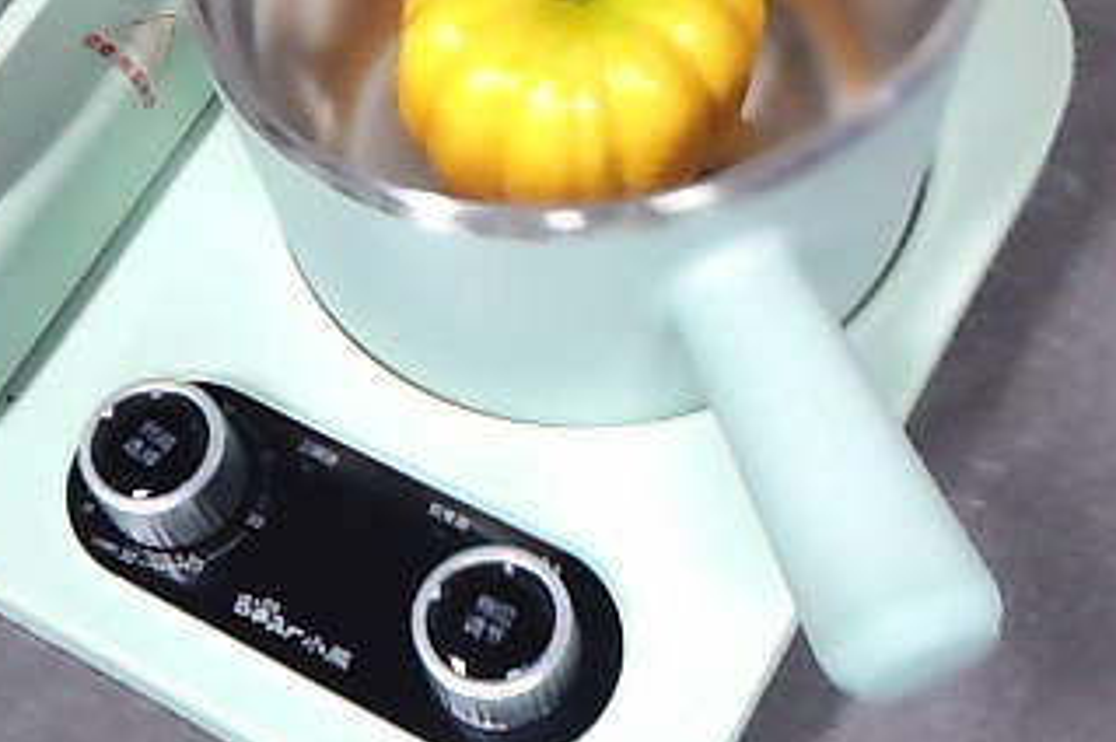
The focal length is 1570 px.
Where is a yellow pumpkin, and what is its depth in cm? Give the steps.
Location: (582, 29)
Opposite edges: (404, 33), (760, 33)
Size in pixels = 760 - 404 = 356 px
True size: about 7.4 cm
Distance = focal length * true size / size in pixels = 1570 * 7.4 / 356 = 32.6 cm
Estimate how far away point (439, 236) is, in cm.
28.0
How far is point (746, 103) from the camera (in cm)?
33.6
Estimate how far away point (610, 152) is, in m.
0.32
